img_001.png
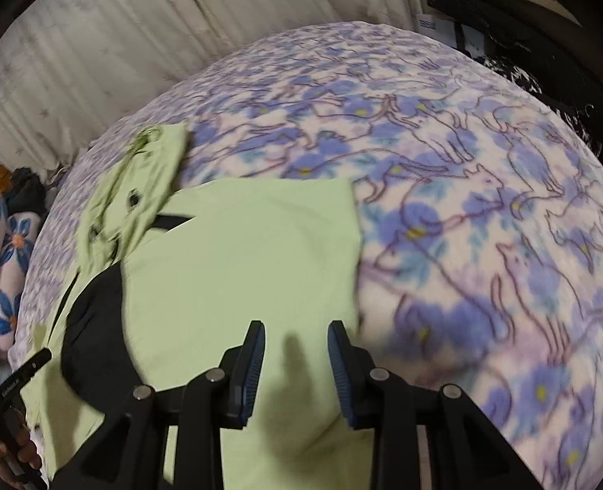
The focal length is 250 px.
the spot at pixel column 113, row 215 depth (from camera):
13 in.
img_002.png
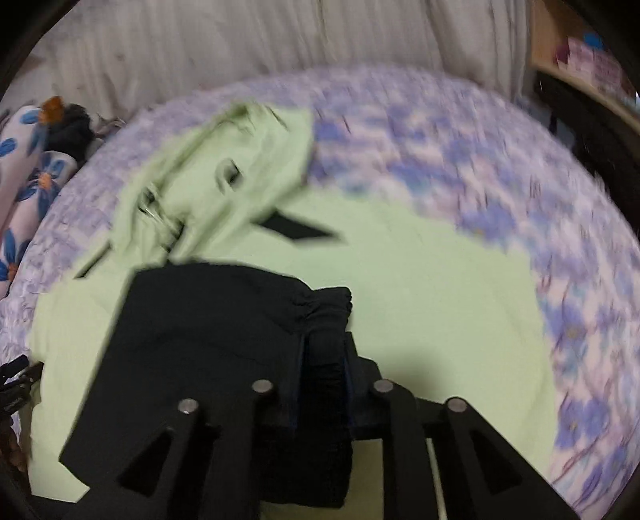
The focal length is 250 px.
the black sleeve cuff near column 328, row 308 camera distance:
6 in.
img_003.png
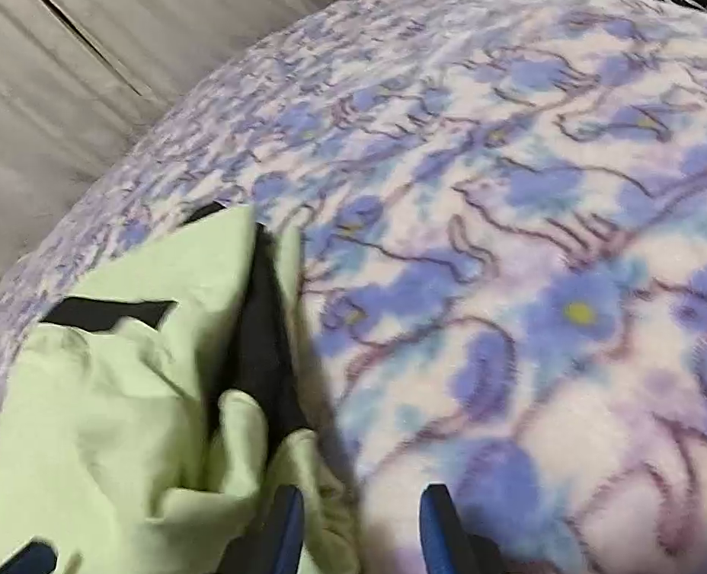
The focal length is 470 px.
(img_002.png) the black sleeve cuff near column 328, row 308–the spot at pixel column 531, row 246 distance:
8 in.
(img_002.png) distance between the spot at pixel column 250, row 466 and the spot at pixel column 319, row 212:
7 in.
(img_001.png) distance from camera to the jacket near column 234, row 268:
8 in.
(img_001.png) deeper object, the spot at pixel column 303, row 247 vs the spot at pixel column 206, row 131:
The spot at pixel column 206, row 131.
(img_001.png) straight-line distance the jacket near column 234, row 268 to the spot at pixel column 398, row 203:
6 in.
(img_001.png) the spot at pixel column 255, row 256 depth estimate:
8 in.
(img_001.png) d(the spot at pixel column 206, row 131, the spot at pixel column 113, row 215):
8 in.
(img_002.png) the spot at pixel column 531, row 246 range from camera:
7 in.
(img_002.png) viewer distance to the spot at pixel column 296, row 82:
21 in.
